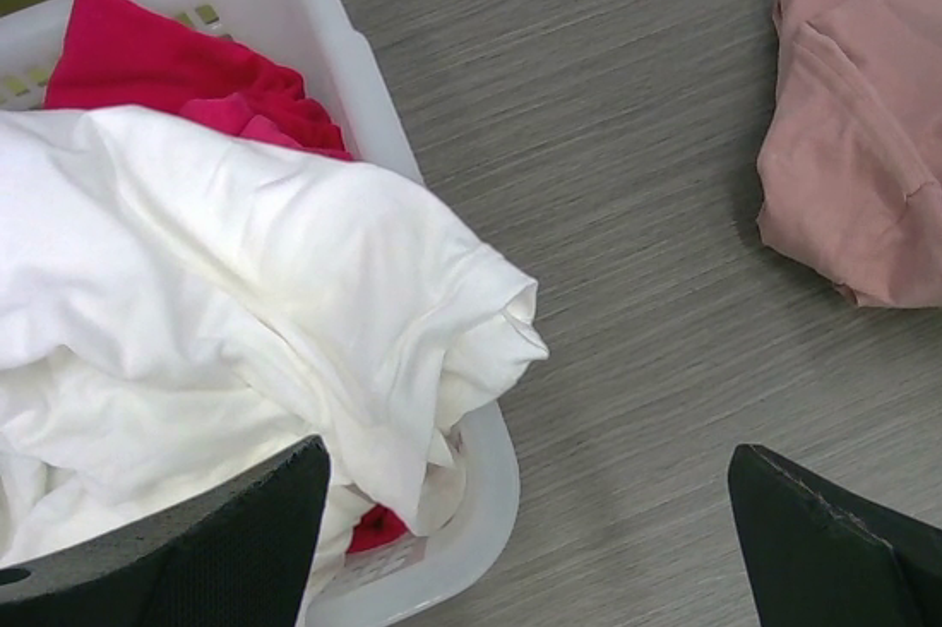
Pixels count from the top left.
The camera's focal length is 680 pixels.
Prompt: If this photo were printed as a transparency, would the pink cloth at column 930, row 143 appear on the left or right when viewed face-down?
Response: left

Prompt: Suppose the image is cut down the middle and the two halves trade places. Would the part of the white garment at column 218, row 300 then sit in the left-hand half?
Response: no

